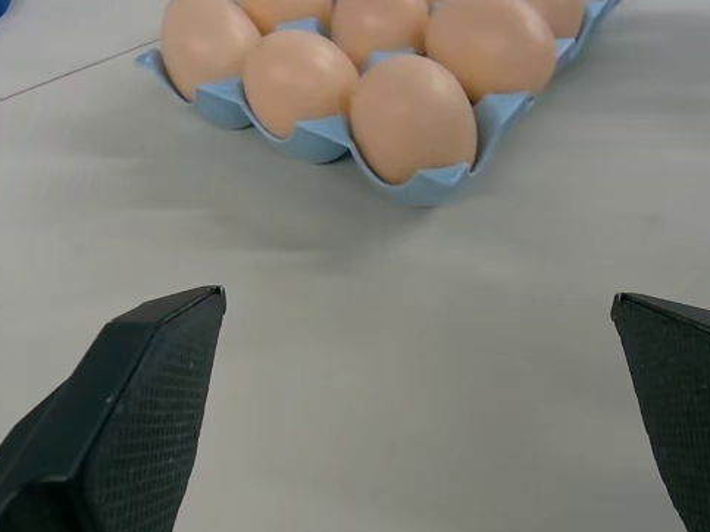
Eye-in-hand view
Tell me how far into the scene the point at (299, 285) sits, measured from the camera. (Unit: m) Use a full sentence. The distance between the lens and the point at (299, 285) is 0.171m.
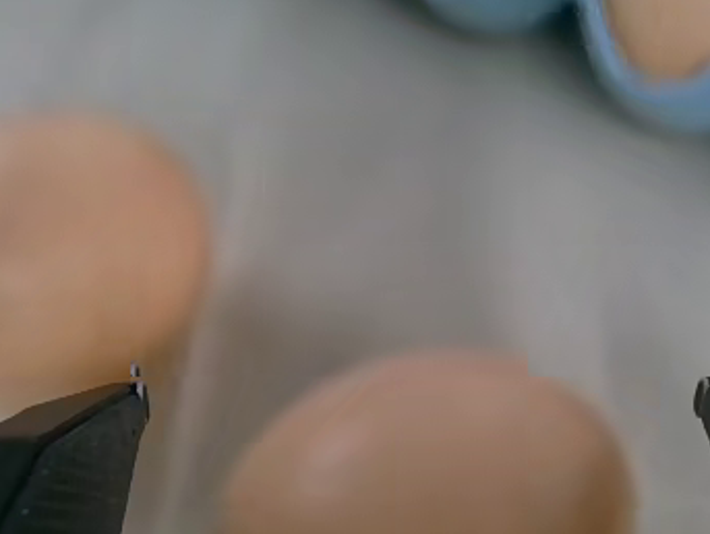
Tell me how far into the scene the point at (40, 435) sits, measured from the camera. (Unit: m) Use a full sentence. The distance between the lens and the point at (40, 435) is 0.074m.
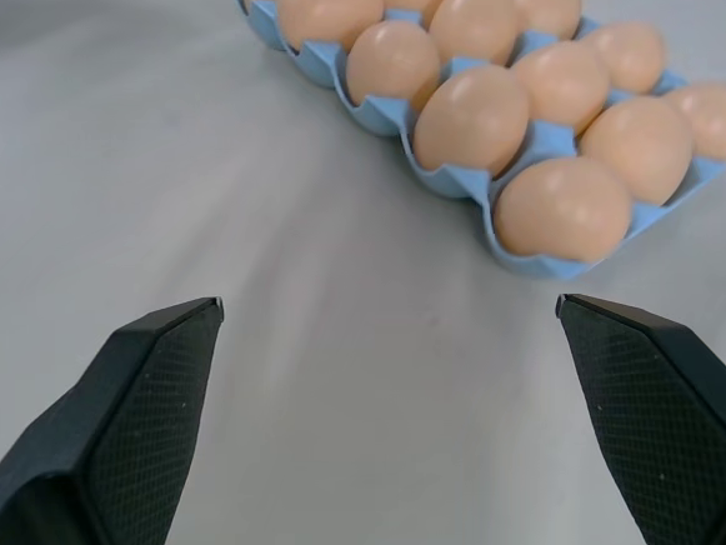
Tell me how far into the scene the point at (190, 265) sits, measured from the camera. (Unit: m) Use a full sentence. The distance between the lens and the point at (190, 265) is 0.173m.
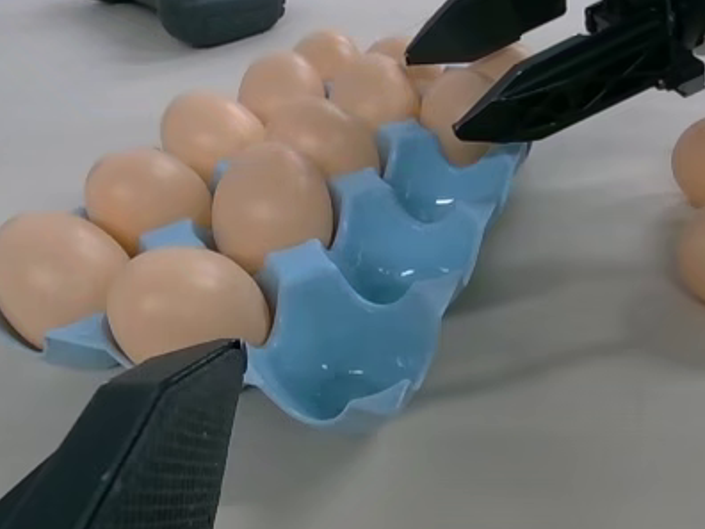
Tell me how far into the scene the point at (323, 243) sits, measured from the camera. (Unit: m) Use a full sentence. The distance between the lens and the point at (323, 243) is 0.214m.
